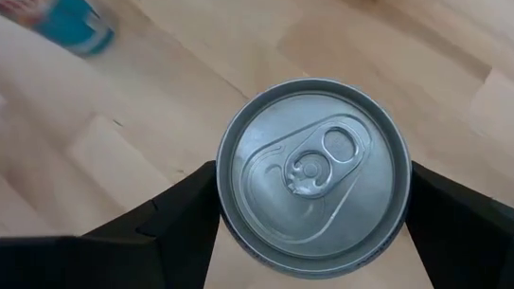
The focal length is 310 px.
Q: Distance, please: fingertips to the pink can near <312, 176>.
A: Roughly 1.8 centimeters
